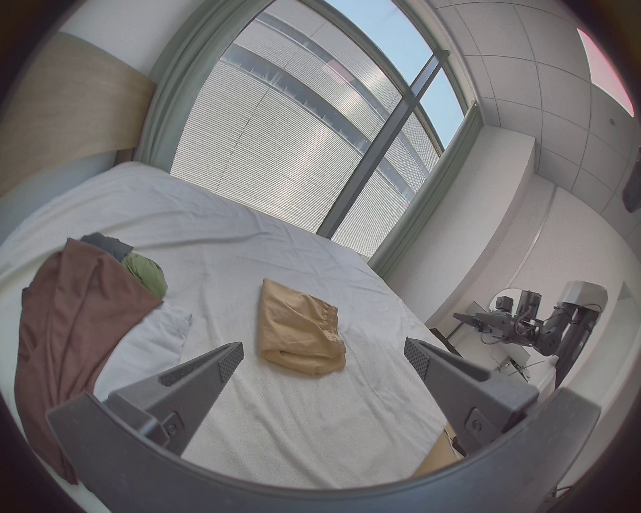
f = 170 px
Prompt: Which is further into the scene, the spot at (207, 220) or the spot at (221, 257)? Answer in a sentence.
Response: Between the spot at (207, 220) and the spot at (221, 257), the one lying at greater depth is the spot at (207, 220).

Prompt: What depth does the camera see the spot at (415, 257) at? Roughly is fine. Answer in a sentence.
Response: From the look of it, the spot at (415, 257) is 6 feet from the camera.

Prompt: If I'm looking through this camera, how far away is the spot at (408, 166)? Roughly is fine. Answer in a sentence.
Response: The distance from the camera to the spot at (408, 166) is 5 feet.

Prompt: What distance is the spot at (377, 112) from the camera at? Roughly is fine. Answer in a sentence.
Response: In this image, the depth of the spot at (377, 112) is roughly 4 feet.

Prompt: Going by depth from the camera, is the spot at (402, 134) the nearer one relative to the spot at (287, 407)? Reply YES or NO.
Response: NO

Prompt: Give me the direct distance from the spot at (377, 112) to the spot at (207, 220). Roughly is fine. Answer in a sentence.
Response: As the crow flies, the spot at (377, 112) to the spot at (207, 220) is 5 feet.

